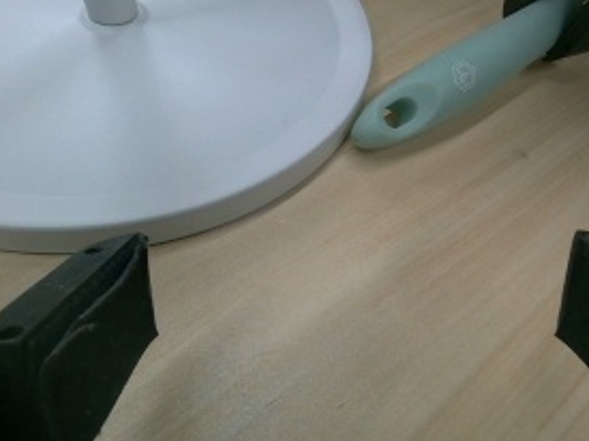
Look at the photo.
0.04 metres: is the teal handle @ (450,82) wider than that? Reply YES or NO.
NO
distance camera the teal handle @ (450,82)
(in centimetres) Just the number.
16.5
